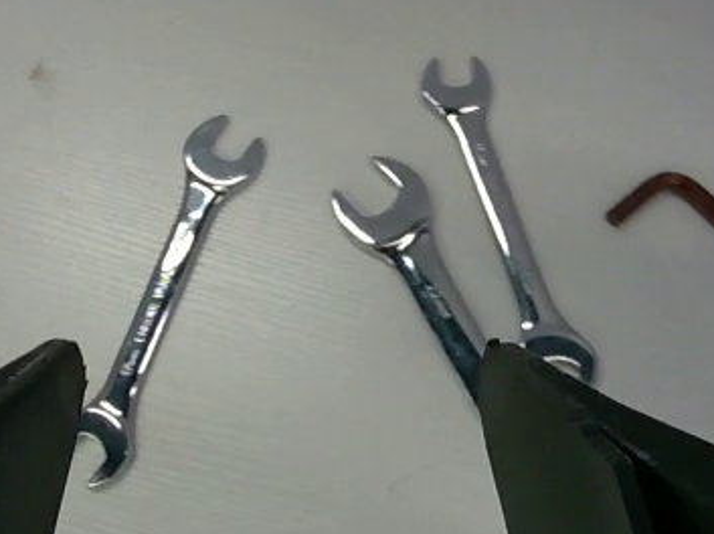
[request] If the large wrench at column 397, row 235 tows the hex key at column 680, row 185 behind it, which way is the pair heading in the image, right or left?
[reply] left
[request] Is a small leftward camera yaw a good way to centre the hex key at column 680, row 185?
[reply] no
